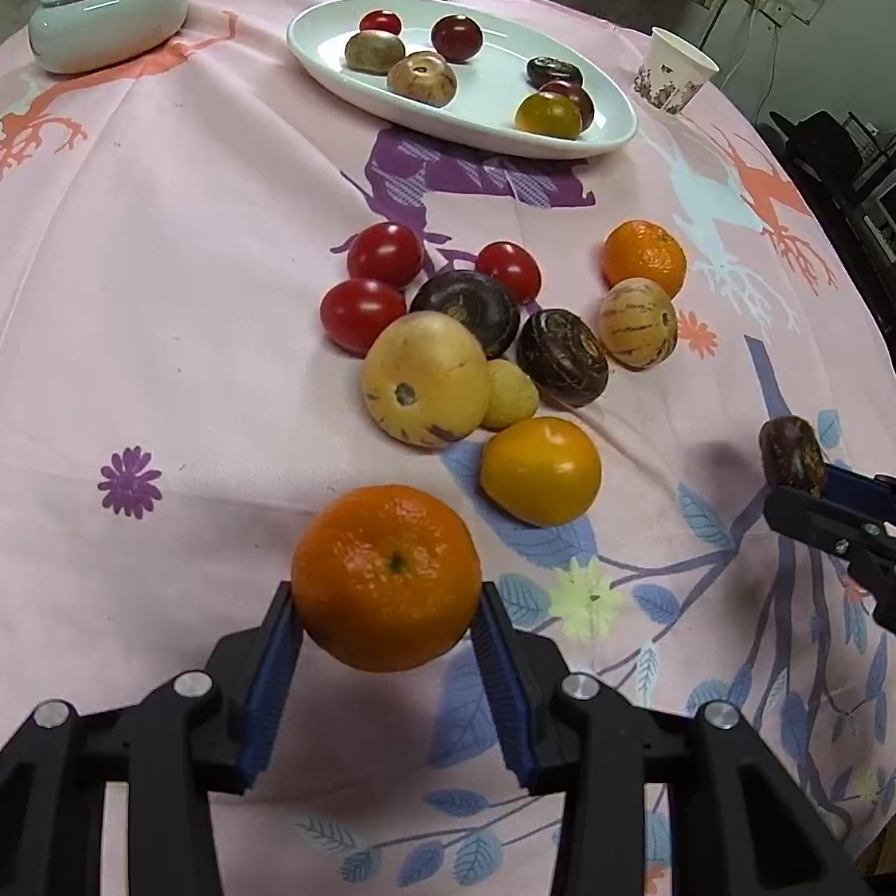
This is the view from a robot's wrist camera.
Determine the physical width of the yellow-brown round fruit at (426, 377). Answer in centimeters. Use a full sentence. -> A grasp on the yellow-brown round fruit at (426, 377) requires a jaw opening of about 4.3 cm.
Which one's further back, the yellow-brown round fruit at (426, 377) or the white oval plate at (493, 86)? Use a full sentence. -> Checking the yellow-brown round fruit at (426, 377) against the white oval plate at (493, 86), the farther from the camera turns out to be the white oval plate.
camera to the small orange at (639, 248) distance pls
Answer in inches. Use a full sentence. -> The camera sees the small orange at (639, 248) at a depth of 7.9 in.
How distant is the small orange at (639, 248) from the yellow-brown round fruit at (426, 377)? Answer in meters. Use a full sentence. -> The direct distance between the yellow-brown round fruit at (426, 377) and the small orange at (639, 248) works out to 0.149 m.
